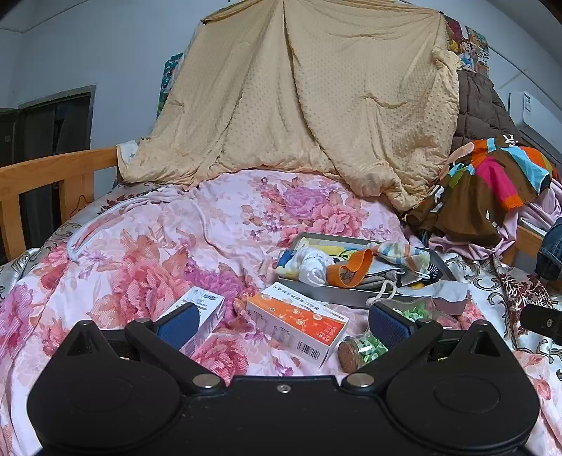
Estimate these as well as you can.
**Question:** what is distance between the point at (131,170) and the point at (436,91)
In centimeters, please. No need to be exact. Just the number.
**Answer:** 101

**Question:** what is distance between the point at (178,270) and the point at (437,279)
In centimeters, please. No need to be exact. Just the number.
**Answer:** 48

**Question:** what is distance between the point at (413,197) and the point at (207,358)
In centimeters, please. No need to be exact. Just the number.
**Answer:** 73

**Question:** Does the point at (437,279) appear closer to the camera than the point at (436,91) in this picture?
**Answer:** yes

